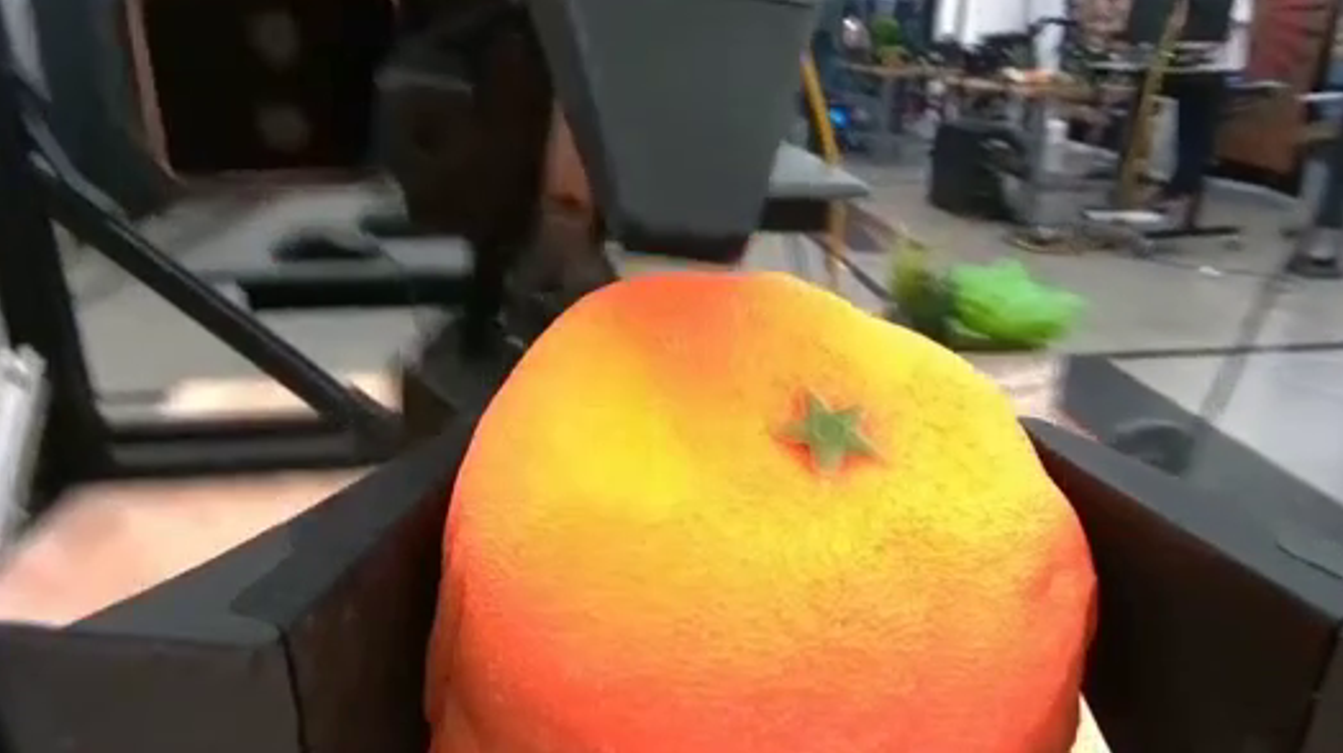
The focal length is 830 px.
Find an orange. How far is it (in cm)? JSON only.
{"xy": [765, 585], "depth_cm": 6.9}
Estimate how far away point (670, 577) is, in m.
0.069
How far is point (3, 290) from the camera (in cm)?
53.8
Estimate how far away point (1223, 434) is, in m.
2.384
